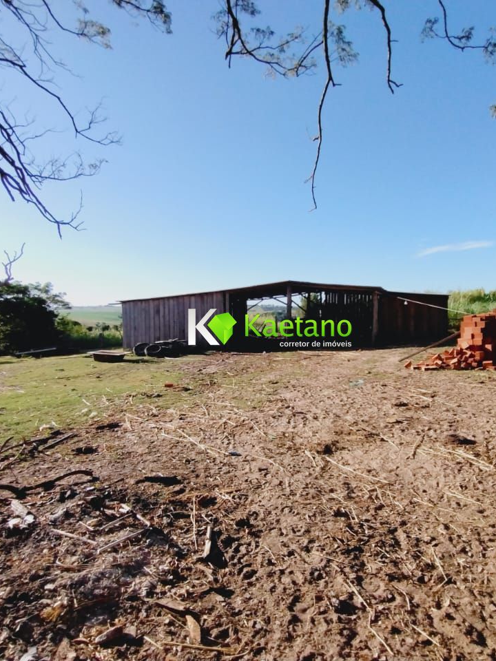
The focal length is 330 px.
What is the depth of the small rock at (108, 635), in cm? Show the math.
Endpoints: (94, 643), (124, 628)
Real size ≈ 13.5 cm
Size in pixels = √((124 - 94)² + (643 - 628)²) = 34 px
Depth = focal length · real size / size in pixels = 330 · 13.5 / 34 = 131.0 cm
